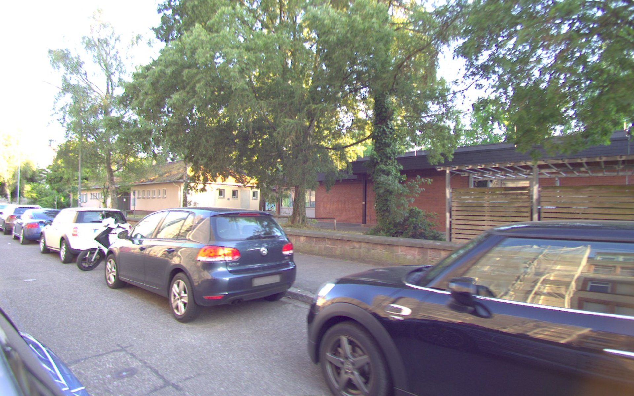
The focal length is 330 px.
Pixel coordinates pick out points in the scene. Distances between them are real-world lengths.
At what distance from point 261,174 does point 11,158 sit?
63224 millimetres

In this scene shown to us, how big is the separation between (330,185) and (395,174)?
28.0 ft

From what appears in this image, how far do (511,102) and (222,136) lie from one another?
9.04 metres

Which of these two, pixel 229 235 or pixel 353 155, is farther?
pixel 353 155

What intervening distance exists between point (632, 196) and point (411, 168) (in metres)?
10.9

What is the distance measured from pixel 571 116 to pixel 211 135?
9068mm

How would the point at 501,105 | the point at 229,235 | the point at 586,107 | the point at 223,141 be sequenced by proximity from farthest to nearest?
the point at 223,141
the point at 586,107
the point at 501,105
the point at 229,235

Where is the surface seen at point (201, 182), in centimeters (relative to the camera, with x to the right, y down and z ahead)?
(-532, -69, 1588)

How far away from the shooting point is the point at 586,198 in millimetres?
7027

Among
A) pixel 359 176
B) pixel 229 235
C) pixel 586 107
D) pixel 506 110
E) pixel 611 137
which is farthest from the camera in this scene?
pixel 359 176

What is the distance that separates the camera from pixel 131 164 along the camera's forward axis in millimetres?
26238

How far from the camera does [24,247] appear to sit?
11.8 m

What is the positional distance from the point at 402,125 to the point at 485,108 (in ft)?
24.1

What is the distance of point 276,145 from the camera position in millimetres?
14922

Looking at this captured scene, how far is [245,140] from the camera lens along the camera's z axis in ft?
41.1

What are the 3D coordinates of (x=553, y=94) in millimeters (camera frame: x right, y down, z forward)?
(3477, -1439, 4746)

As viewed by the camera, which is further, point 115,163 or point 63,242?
point 115,163

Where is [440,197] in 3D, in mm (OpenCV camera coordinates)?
(6689, 10, 17109)

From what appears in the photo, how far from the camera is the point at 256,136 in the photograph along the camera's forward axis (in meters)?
12.0

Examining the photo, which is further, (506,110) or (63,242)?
(63,242)

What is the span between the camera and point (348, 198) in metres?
24.6

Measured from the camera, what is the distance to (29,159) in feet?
191

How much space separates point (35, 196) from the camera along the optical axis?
48.8 m
